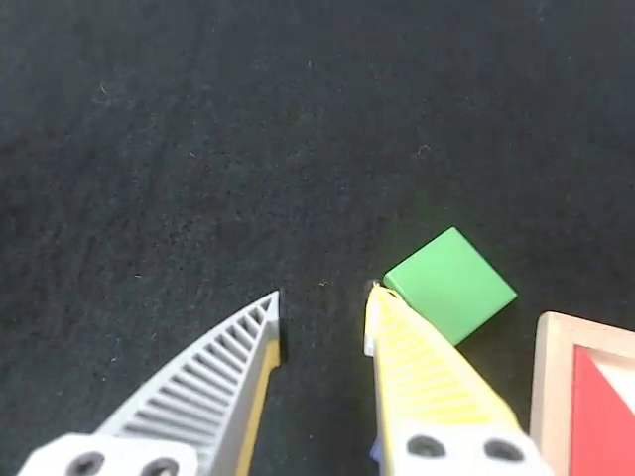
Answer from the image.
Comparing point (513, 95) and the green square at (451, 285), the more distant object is point (513, 95).
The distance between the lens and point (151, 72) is 217 mm.
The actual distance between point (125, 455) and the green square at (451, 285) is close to 125 mm.
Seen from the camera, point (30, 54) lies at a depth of 223 mm.
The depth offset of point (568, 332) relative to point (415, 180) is -30 mm.
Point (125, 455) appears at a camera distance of 70 mm.
